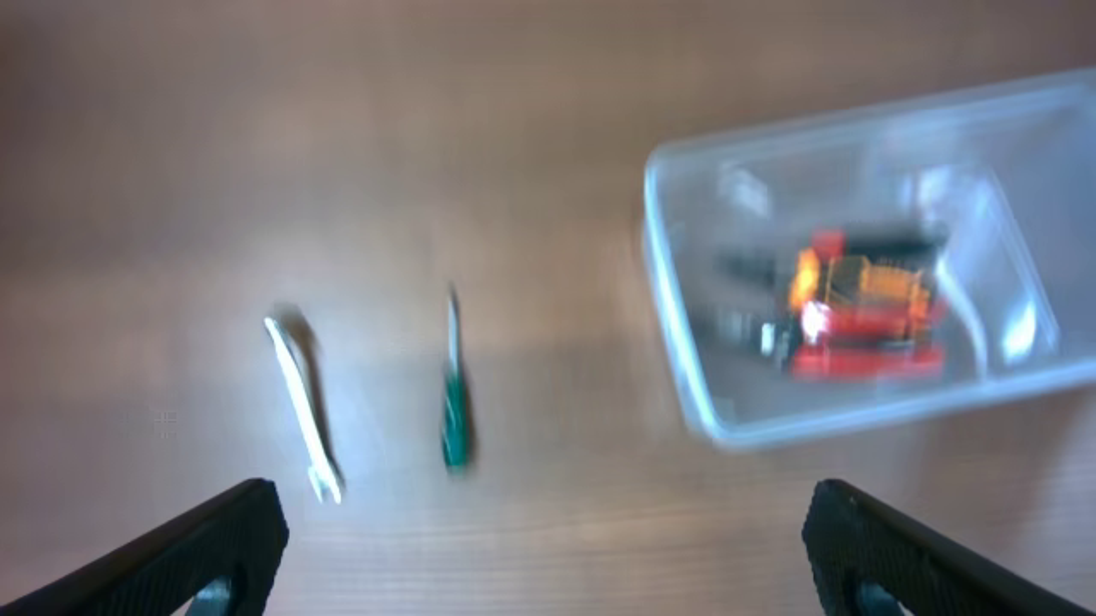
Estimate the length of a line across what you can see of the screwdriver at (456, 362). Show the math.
True size ≈ 13.0 cm
Endpoints: (456, 295), (456, 469)
Apparent size = 469 - 295 = 174 px
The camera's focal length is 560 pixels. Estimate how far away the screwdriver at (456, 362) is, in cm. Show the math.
Depth = focal length × true size / apparent size = 560 × 13.0 / 174 = 41.8 cm
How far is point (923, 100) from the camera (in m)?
0.463
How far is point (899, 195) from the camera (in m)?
0.441
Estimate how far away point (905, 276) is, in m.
0.416
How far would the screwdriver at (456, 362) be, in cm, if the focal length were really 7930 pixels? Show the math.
Depth = focal length × true size / apparent size = 7930 × 13.0 / 174 = 592.5 cm
